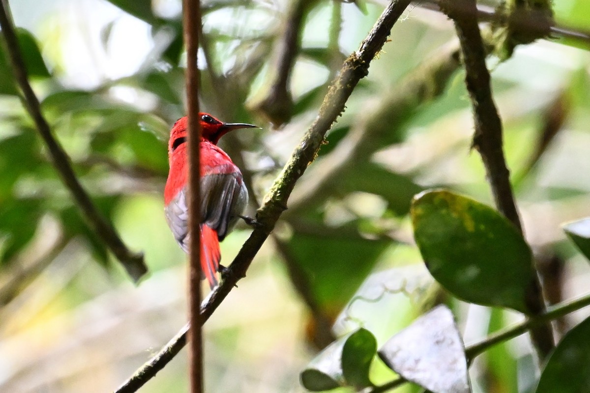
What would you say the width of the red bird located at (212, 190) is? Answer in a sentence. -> I'd put it at 1.7 inches.
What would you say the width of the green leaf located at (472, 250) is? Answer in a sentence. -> I'd put it at 1.7 inches.
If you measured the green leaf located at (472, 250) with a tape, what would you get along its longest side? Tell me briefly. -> 2.9 inches end to end.
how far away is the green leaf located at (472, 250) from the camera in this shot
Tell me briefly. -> Estimated at 17.0 inches.
